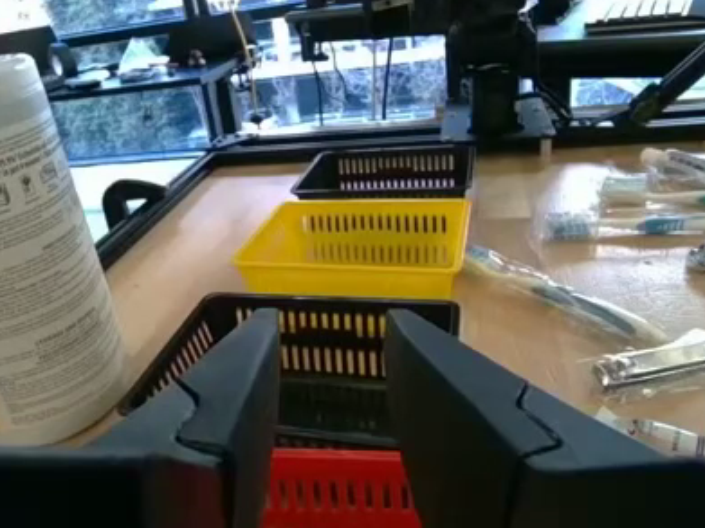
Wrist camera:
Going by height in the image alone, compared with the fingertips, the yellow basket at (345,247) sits higher.
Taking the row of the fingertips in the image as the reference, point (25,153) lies above it.
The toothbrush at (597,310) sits 327 mm from the gripper's fingertips.
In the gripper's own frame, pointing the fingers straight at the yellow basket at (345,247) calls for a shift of 45 mm right and 118 mm down.
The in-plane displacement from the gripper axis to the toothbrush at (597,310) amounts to 194 mm right and 118 mm down.
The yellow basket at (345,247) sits 368 mm from the gripper's fingertips.
